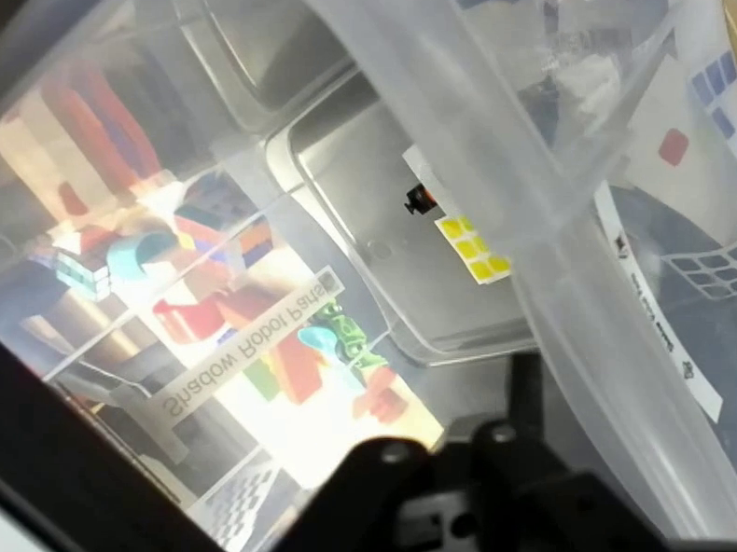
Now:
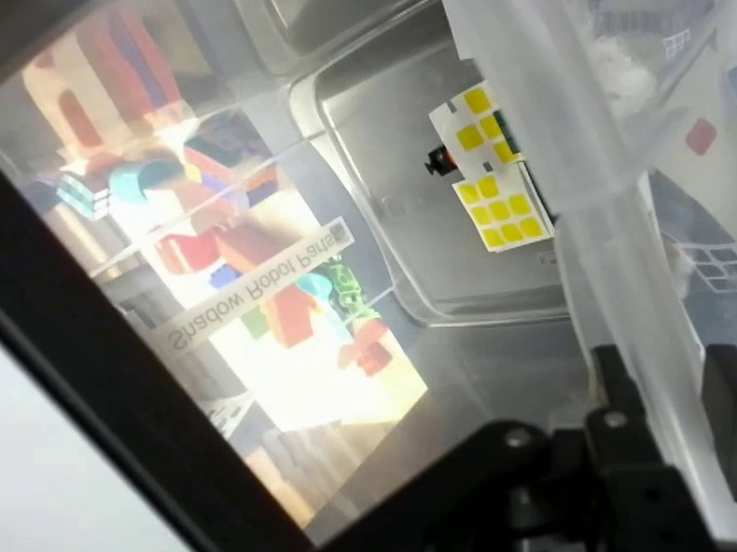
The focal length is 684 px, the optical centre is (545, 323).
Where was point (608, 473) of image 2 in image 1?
on the gripper
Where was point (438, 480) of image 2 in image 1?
on the gripper
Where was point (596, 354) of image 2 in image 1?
moved
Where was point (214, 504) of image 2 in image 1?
out of view
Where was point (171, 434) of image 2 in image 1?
[111, 510]
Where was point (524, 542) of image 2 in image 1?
on the gripper
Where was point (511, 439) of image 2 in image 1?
on the gripper
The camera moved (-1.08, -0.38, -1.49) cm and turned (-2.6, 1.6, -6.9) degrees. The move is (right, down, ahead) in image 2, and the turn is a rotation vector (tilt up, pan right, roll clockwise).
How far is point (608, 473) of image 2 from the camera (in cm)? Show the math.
Same point in image 1: it moves with the camera, so can't triangulate
Depth ~ 10.4 cm
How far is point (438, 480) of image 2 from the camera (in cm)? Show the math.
Same point in image 1: it moves with the camera, so can't triangulate
Depth ~ 10.7 cm
